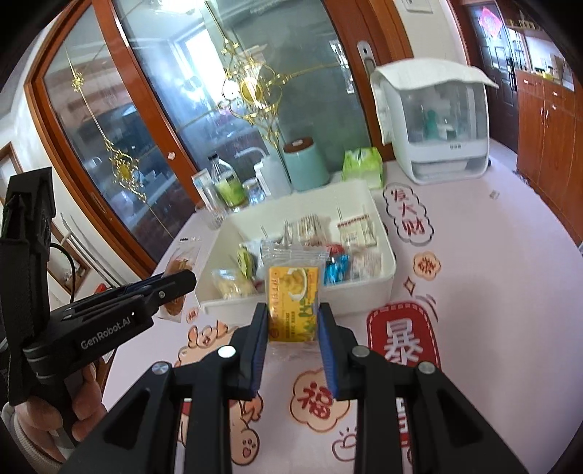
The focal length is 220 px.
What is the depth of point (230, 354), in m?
0.07
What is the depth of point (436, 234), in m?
0.36
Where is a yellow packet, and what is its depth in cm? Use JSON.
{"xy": [292, 287], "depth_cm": 11.4}
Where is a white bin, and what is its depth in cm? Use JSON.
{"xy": [351, 196], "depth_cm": 43.8}
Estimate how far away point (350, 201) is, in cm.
44.5
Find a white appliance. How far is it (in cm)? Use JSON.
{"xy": [432, 104], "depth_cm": 33.5}
